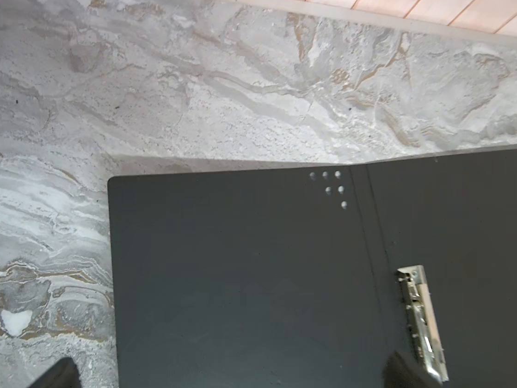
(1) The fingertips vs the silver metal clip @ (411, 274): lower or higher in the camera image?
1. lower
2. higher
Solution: 1.
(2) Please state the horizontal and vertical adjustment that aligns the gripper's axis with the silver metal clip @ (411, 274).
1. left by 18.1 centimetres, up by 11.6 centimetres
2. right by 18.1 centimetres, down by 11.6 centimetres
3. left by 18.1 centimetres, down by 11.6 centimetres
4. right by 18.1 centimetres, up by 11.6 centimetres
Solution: 2.
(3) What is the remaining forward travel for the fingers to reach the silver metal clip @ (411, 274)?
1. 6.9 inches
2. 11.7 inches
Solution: 1.
